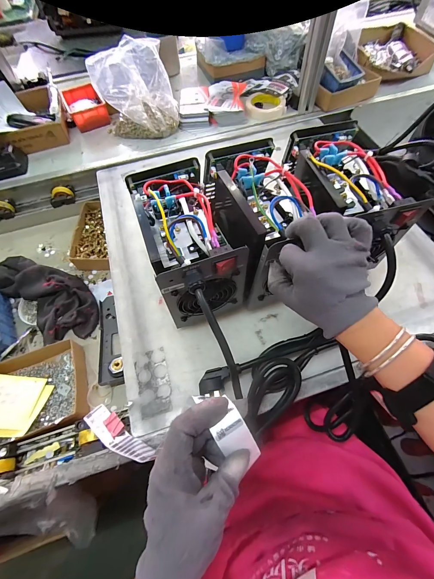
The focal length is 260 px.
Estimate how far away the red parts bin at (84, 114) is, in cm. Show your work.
Edge pixels: (78, 86), (96, 129)
Real size ≈ 13.2 cm
Size in the image = √((96 - 78)² + (129 - 86)²) = 47 px
Distance = focal length · real size / size in the image = 260 · 13.2 / 47 = 73.0 cm
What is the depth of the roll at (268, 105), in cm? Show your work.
Edge pixels: (244, 107), (286, 107)
Real size ≈ 11.4 cm
Size in the image = 286 - 244 = 42 px
Distance = focal length · real size / size in the image = 260 · 11.4 / 42 = 70.6 cm
